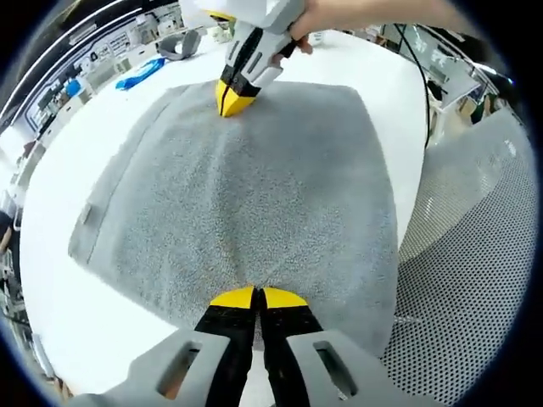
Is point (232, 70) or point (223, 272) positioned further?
point (232, 70)

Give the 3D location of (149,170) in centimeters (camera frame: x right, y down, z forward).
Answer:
(-13.2, -4.1, 17.3)

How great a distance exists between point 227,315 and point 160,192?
13.8 centimetres

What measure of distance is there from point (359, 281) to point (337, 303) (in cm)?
2.2

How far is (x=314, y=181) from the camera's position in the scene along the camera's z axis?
15.2 centimetres

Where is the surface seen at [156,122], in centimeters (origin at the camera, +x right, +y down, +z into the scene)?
(-16.7, -12.9, 21.8)

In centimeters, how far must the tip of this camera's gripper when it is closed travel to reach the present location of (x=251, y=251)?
1.9

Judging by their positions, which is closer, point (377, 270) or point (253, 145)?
point (377, 270)

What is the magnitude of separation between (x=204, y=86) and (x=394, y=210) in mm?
343

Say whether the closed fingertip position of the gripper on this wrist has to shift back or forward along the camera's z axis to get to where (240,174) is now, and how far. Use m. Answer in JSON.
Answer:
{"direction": "forward", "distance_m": 0.034}

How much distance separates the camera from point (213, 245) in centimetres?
13.2

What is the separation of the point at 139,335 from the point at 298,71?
0.465 metres

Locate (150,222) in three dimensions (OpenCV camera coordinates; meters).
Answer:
(-0.108, 0.016, 0.144)

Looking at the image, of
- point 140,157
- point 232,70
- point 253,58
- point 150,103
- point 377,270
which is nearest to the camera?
point 377,270

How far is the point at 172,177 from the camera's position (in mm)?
164

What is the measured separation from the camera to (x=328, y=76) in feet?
0.898

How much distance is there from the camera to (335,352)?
4.5 cm

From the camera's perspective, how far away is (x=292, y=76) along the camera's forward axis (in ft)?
0.877

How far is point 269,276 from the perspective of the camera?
0.119 metres

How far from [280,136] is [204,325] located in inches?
6.89

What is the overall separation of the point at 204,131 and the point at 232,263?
0.500 ft

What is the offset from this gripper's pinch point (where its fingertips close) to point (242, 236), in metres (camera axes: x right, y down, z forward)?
(-0.015, -0.027, 0.010)

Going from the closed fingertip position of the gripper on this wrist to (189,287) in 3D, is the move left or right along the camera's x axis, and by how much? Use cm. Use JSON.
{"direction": "left", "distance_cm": 5.5}

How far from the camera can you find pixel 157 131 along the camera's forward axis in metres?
0.206

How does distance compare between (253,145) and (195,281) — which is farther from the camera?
(253,145)

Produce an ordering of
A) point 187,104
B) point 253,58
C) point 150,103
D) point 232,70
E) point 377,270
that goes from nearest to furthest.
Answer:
point 377,270 < point 253,58 < point 232,70 < point 187,104 < point 150,103

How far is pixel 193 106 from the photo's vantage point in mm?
223
